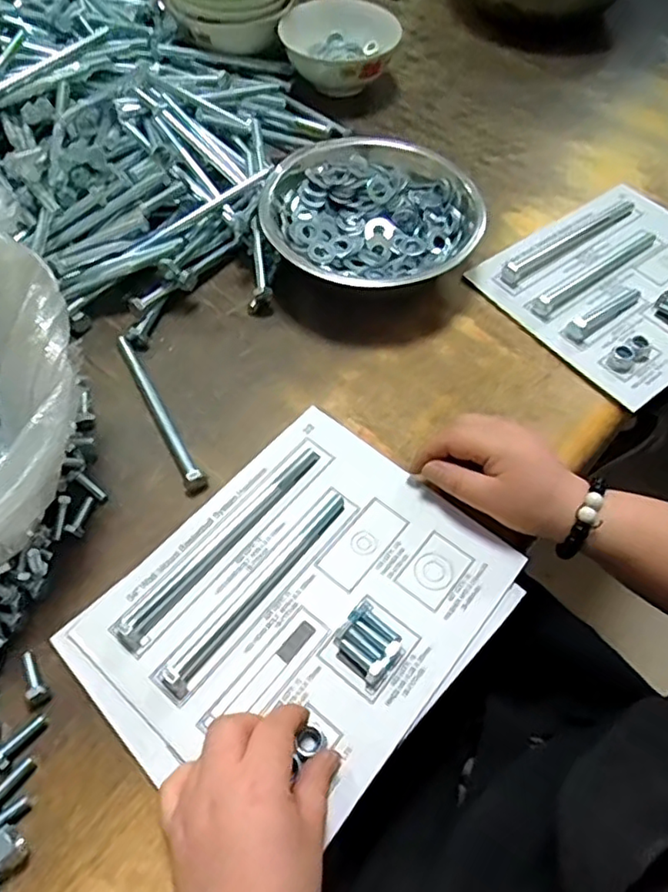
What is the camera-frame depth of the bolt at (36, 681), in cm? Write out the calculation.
Edges: (22, 655), (45, 704)
Actual size parallel to the image plane ≈ 3.2 cm
Size in pixels = √((45 - 22)² + (704 - 655)²) = 54 px
Focal length ≈ 610 px
Depth = focal length × actual size / size in pixels = 610 × 3.2 / 54 = 36.1 cm
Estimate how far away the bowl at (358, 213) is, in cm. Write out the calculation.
Edges: (257, 213), (487, 213)
Actual size parallel to the image plane ≈ 20.2 cm
Size in pixels = 487 - 257 = 230 px
Depth = focal length × actual size / size in pixels = 610 × 20.2 / 230 = 53.6 cm
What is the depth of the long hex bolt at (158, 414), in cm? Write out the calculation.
Edges: (123, 335), (199, 493)
Actual size parallel to the image plane ≈ 13.0 cm
Size in pixels = √((199 - 123)² + (493 - 335)²) = 175 px
Depth = focal length × actual size / size in pixels = 610 × 13.0 / 175 = 45.3 cm
